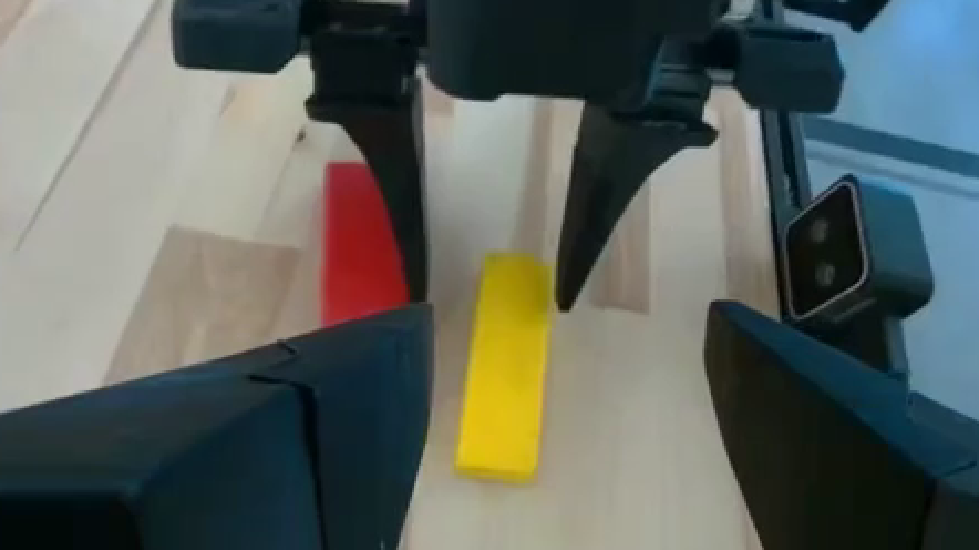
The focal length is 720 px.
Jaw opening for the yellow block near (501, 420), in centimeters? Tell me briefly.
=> A grasp on the yellow block near (501, 420) requires a jaw opening of about 2.5 centimetres.
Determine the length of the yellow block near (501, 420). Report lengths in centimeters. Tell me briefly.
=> Judging from the image, the yellow block near (501, 420) is about 7.7 centimetres long.
